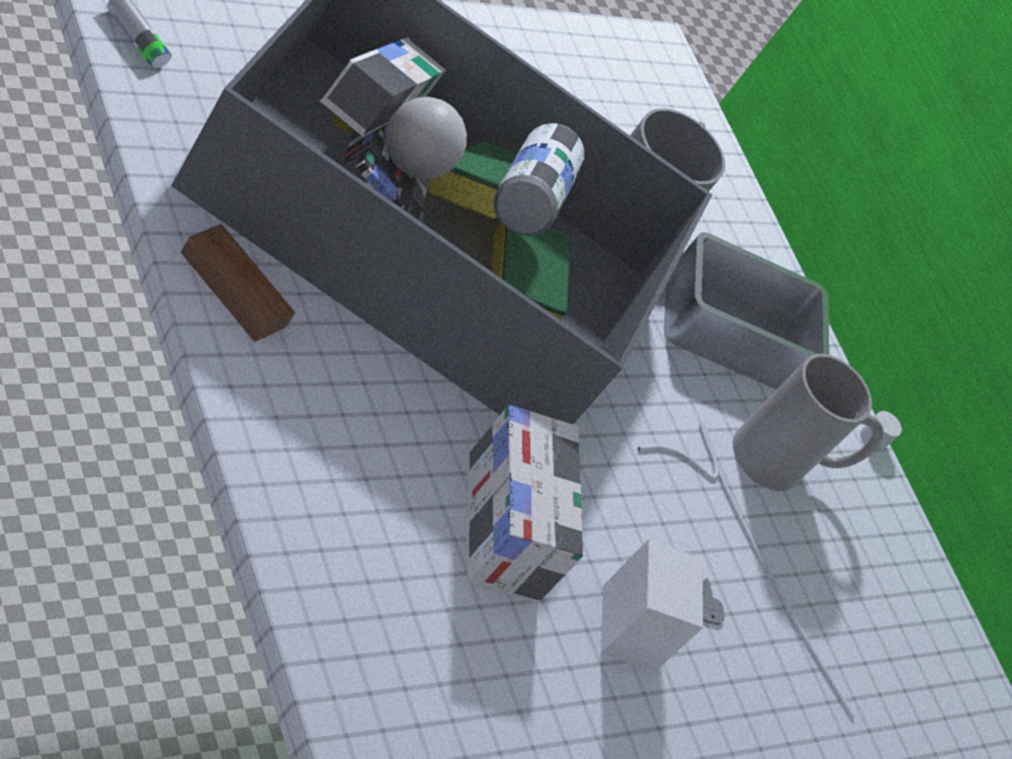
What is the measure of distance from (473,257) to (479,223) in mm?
43

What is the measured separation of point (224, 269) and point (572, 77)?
20.99 inches

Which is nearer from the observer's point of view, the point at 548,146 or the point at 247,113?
the point at 247,113

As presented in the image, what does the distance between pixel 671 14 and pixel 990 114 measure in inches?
66.90

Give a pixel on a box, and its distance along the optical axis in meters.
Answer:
(524,505), 1.517 meters

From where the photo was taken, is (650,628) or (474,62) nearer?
(650,628)

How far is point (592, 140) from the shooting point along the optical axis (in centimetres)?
178.1

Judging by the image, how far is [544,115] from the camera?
70.20 inches

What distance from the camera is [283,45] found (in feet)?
5.541

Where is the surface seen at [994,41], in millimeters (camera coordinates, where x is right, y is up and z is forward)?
(478, 331, 1967)

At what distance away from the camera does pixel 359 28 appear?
179.7 centimetres

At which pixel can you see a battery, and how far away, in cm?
(139, 33), 170.3 cm

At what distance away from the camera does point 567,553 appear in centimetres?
151.3

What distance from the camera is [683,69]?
6.828 ft

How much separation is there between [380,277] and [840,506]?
481 mm

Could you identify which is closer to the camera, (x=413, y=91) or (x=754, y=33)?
(x=413, y=91)

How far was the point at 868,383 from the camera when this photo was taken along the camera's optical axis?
211.9 centimetres

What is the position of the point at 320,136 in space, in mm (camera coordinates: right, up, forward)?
(-162, 212, 1756)

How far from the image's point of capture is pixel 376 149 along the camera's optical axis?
5.424ft
